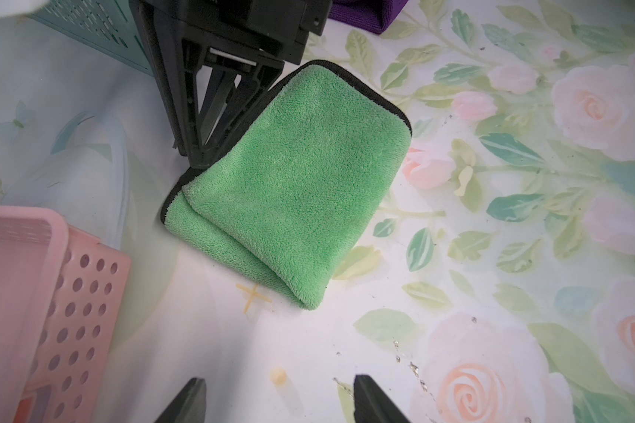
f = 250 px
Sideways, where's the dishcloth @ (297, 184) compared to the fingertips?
12 mm right to line up with the dishcloth @ (297, 184).
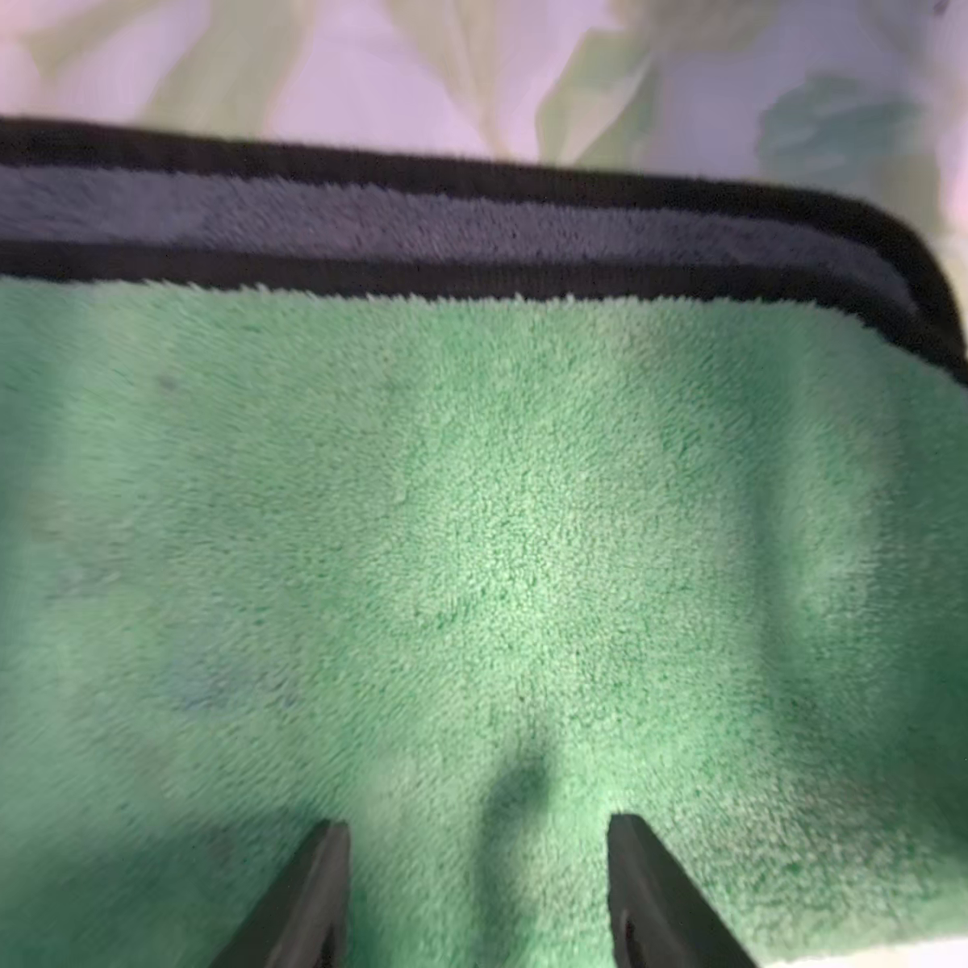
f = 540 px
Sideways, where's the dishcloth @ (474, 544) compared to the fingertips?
2 mm left to line up with the dishcloth @ (474, 544).
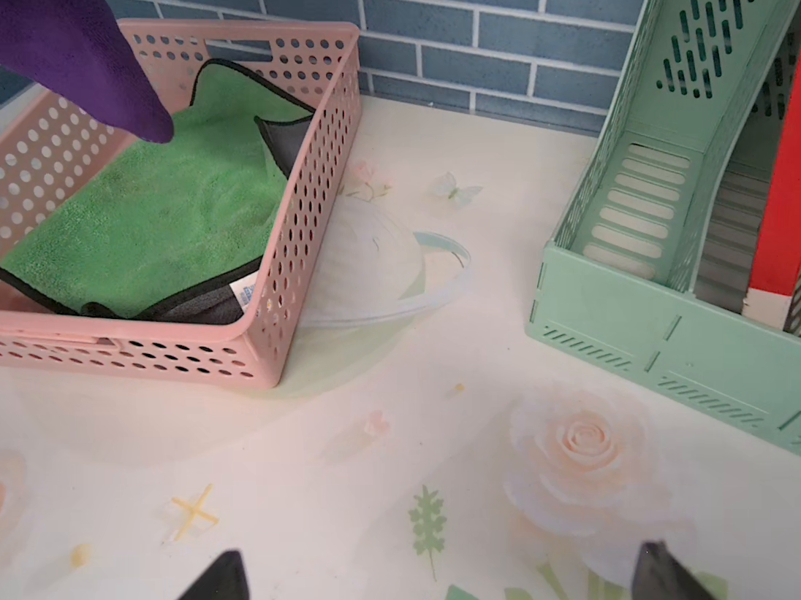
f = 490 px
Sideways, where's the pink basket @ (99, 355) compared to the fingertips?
215 mm left to line up with the pink basket @ (99, 355).
